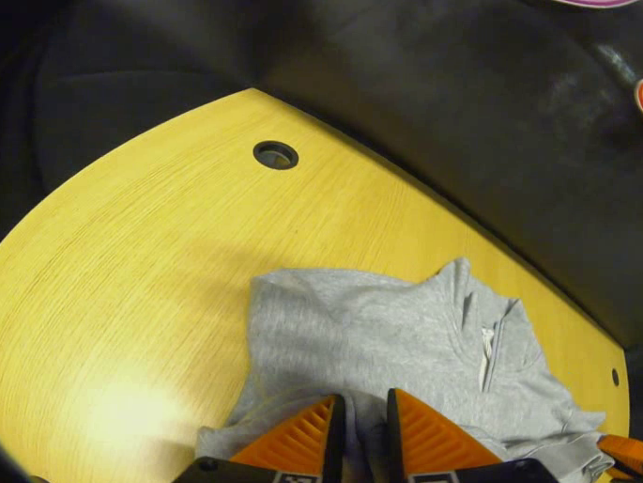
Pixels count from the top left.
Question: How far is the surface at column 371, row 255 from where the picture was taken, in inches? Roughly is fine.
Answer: 12

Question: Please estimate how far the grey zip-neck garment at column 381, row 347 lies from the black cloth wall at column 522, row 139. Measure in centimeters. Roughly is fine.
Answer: 28

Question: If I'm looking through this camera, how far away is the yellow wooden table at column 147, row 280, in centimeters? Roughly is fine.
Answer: 20

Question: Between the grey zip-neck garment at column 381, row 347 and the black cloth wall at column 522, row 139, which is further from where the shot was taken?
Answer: black cloth wall

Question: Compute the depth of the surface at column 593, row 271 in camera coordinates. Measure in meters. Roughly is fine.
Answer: 0.31

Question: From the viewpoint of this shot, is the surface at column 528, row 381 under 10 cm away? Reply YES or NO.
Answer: NO.

